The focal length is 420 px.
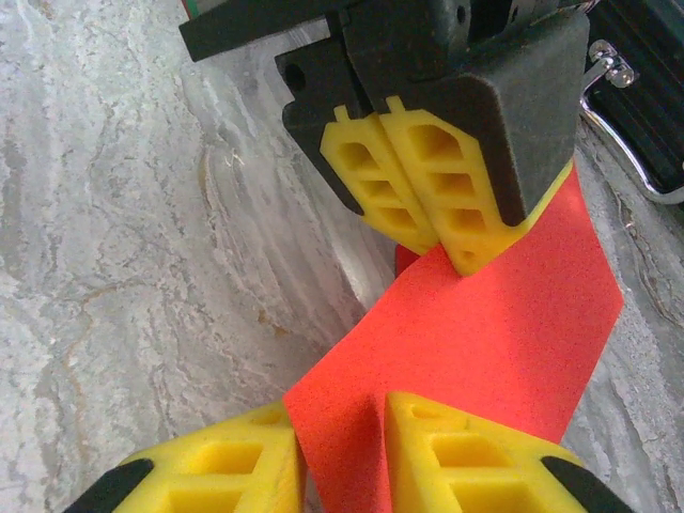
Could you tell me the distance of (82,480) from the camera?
0.104 meters

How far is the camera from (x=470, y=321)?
5.15 inches

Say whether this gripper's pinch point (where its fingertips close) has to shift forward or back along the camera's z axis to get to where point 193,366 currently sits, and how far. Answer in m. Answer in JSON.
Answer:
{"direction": "forward", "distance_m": 0.032}

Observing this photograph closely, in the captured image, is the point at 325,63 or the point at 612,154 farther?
the point at 612,154

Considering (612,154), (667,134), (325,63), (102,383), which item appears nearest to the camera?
(325,63)

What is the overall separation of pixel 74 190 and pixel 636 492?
0.244 metres

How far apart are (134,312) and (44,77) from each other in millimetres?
92

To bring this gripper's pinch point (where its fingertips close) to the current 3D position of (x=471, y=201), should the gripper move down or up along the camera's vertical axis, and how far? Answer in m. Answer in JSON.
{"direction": "up", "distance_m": 0.048}

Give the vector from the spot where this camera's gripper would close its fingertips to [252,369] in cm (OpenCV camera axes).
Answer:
(-3.0, 0.0, 3.9)

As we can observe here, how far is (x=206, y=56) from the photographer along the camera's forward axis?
101mm

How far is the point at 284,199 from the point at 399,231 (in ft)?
0.192

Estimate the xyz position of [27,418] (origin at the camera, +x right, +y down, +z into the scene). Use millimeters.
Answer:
(-80, 41, 104)

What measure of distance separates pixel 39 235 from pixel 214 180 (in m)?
0.058

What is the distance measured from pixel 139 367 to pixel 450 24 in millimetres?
115

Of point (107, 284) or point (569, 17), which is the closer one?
point (569, 17)

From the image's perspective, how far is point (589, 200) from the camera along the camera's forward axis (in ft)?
0.833

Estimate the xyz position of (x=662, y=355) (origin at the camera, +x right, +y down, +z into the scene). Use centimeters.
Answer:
(16.9, 5.2, 21.9)

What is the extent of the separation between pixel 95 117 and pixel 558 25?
146 millimetres

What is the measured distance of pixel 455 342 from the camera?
0.125m

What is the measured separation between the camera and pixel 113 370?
0.381 feet

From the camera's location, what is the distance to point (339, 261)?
162mm

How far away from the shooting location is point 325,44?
8.4 cm

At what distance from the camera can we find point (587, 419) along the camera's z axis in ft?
0.588

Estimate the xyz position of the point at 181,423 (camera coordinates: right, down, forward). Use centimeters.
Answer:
(-4.6, 4.7, 11.8)

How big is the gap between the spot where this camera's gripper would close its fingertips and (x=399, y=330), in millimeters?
26

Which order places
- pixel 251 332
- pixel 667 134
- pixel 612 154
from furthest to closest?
1. pixel 612 154
2. pixel 667 134
3. pixel 251 332

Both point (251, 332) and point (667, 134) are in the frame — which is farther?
point (667, 134)
